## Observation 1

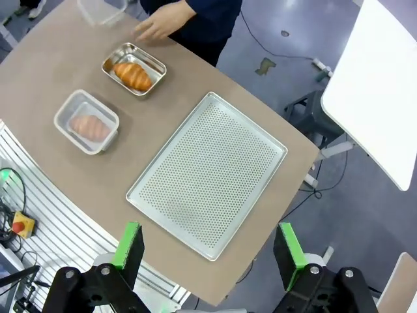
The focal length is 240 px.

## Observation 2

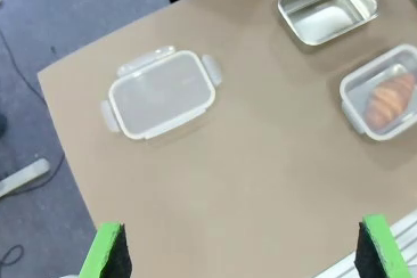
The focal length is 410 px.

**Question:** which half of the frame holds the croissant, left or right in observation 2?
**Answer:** right

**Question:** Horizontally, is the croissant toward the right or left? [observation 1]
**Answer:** left

